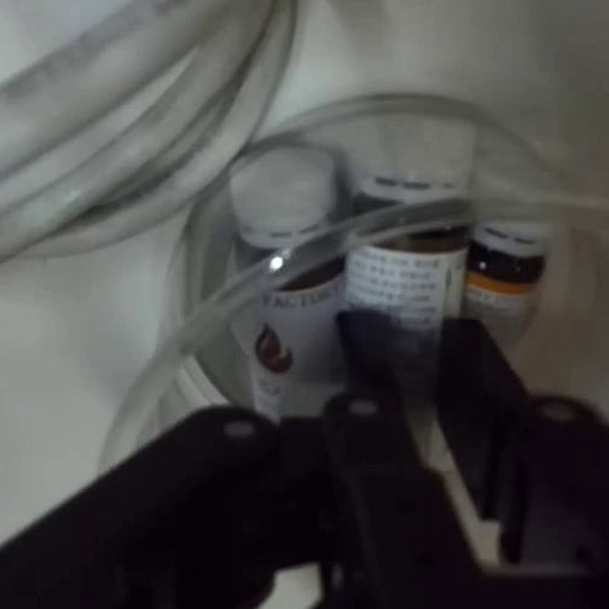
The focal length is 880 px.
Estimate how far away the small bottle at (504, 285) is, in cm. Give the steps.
Actual span ≈ 1.4 cm
Endpoints: (466, 282), (537, 289)
Span in pixels = sqrt((537 - 466)^2 + (289 - 282)^2) = 71 px
Distance from the camera = focal length * actual span / span in pixels = 880 * 1.4 / 71 = 17.4 cm
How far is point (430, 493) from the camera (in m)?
0.10
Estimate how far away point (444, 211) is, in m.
0.16
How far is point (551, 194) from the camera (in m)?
0.20
